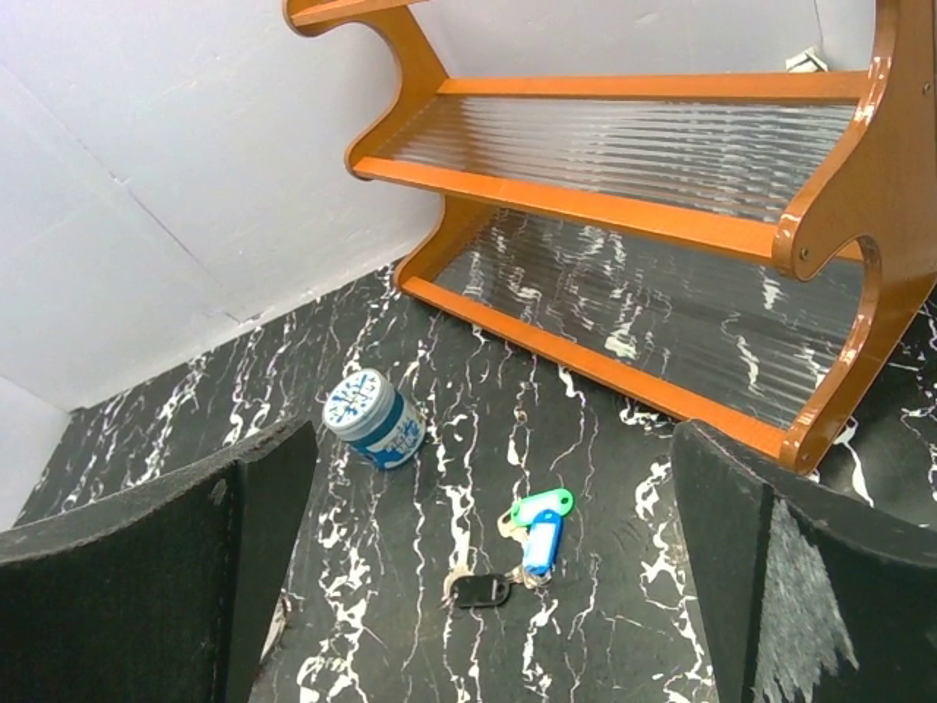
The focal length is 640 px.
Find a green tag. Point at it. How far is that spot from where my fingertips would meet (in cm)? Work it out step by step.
Where the fingertips would meet: at (490, 433), depth ~ 14.9 cm
Green tag: at (555, 501), depth ~ 46.7 cm
Ahead = object depth - fingertip depth = 46.7 - 14.9 = 31.8 cm
Right of the fingertips ~ 3.1 cm
Down from the fingertips ~ 8.8 cm
Distance = sqrt(ahead**2 + right**2 + down**2) = sqrt(31.8**2 + 3.1**2 + 8.8**2) = 33.1 cm
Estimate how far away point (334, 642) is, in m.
0.48
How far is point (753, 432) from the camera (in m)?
0.40
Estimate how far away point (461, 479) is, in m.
0.53
